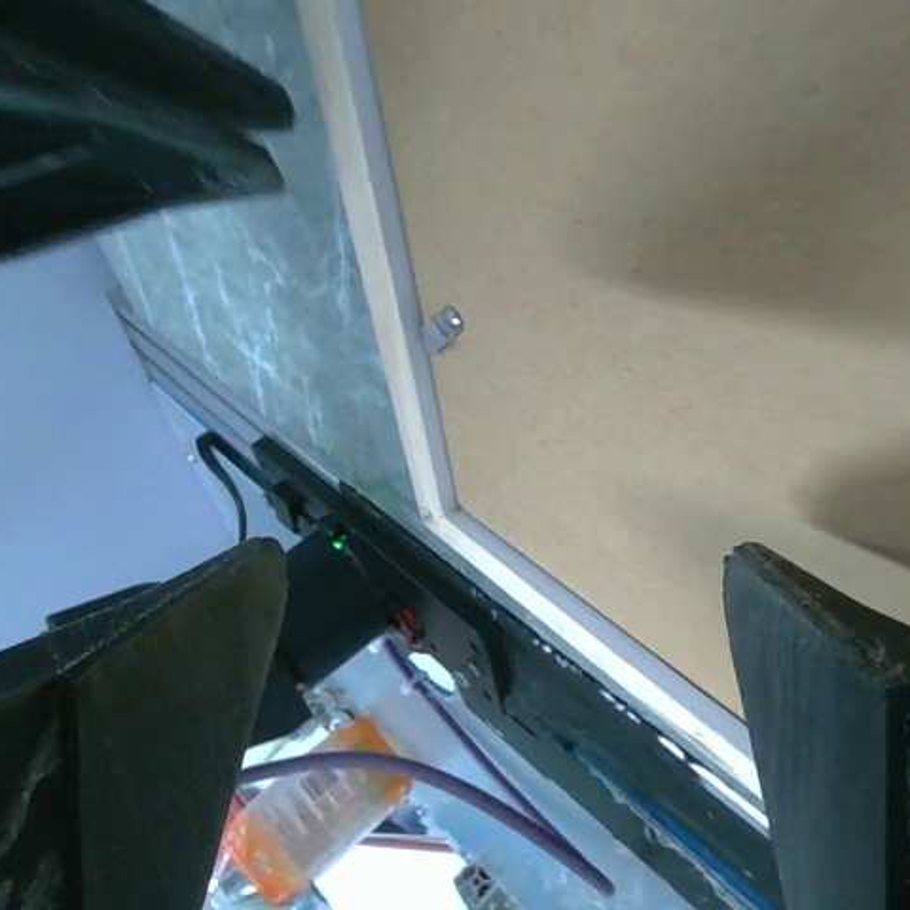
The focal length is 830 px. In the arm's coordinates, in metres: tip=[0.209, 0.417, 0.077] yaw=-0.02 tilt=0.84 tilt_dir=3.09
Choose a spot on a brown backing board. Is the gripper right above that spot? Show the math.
Brown backing board: at (874, 256)
Spot straight below the gripper: (685, 422)
Offset right in the picture ≈ 0.026 m
Offset up in the picture ≈ 0.054 m
Picture right, in the arm's axes = (cos(yaw), sin(yaw)) = (cos(-0.02), sin(-0.02)) = (1.000, -0.020)
Picture up, in the arm's axes = (-sin(yaw), cos(yaw)) = (0.020, 1.000)
Move = offset right * picture right + offset up * picture up = 0.026 * (1.000, -0.020) + 0.054 * (0.020, 1.000) = (0.027, 0.053) m
Goal = tip + move = (0.209, 0.417) + (0.027, 0.053) = (0.236, 0.470) m
Distance to move = sqrt(0.027^2 + 0.053^2) = 0.059 m
Lined up (within 0.02 m)? 0.059 >= 0.02, so no
